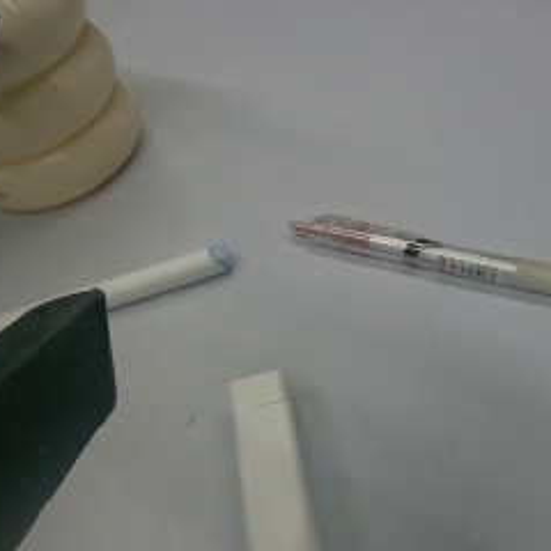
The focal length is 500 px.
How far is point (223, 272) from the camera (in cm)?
22.0
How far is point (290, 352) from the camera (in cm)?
19.1
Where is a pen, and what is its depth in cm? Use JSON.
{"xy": [334, 233], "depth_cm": 21.3}
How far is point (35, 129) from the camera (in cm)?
22.4
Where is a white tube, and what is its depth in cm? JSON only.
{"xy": [278, 522], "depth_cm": 13.6}
